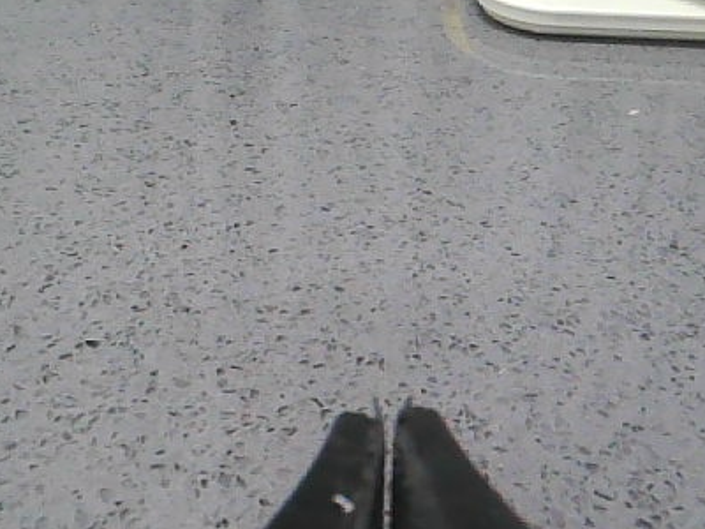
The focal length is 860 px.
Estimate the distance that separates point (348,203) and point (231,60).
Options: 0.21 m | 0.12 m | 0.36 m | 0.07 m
0.12 m
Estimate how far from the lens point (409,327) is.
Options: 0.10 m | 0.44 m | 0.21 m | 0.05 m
0.21 m
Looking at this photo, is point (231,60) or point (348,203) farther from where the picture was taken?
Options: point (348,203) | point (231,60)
point (231,60)
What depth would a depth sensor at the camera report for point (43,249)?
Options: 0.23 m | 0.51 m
0.23 m
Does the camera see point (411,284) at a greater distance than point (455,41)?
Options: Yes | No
No
